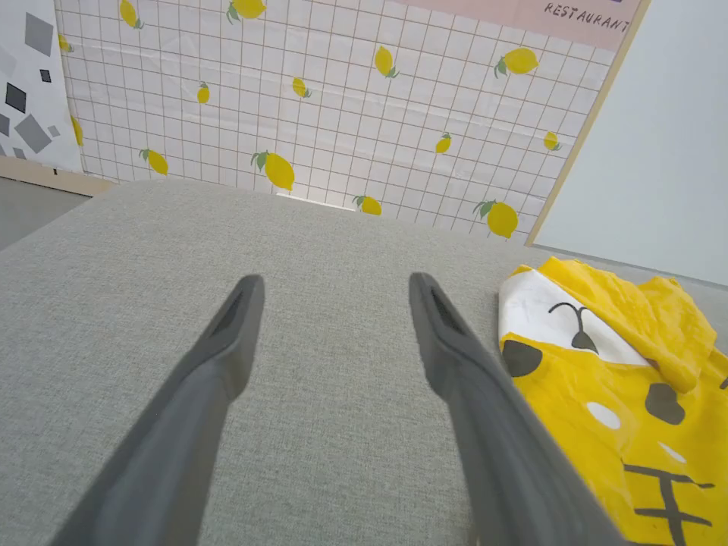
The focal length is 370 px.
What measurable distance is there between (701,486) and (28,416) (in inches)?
14.80

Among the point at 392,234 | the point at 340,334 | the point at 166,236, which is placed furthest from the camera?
the point at 392,234

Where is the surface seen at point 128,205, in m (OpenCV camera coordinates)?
(-0.258, -0.075, 0.376)

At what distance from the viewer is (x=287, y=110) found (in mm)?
852

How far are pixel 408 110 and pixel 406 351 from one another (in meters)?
0.72

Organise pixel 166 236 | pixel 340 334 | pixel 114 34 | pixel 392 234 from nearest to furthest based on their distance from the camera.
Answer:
pixel 340 334 < pixel 166 236 < pixel 392 234 < pixel 114 34

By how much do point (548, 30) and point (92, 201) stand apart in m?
0.87

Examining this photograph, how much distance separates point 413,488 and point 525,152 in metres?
0.86

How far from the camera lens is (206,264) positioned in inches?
12.06

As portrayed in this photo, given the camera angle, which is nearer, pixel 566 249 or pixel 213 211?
pixel 213 211

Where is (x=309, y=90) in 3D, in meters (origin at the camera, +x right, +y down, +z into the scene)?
(-0.125, -0.421, 0.826)

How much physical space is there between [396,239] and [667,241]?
1.17 m

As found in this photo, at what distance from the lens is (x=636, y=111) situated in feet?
3.24

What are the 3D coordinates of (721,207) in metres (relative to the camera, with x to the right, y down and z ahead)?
(1.025, -0.189, 1.122)

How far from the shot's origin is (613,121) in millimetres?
1006

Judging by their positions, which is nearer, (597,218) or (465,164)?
(465,164)

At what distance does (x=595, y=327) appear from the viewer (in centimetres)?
29.3

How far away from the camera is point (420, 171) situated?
0.92 metres

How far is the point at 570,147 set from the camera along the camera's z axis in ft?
2.87

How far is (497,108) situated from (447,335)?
34.66 inches

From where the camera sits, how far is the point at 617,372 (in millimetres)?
276

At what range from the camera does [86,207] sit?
0.36 meters

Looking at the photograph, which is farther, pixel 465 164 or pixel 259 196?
pixel 465 164
